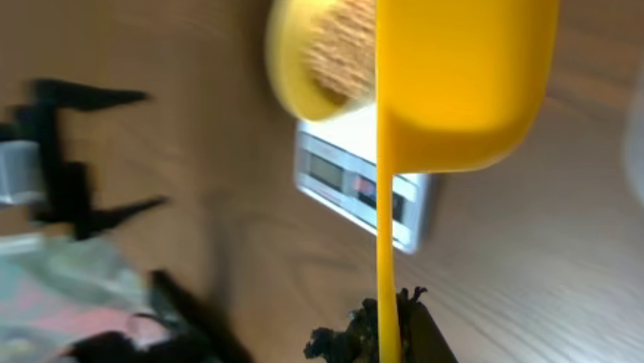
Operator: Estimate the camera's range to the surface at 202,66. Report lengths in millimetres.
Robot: 672 millimetres
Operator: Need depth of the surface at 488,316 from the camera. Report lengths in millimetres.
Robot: 339 millimetres
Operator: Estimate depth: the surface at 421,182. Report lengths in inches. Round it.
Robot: 14 inches
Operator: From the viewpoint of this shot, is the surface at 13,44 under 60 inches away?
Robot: yes
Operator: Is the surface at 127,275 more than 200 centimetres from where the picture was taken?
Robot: no
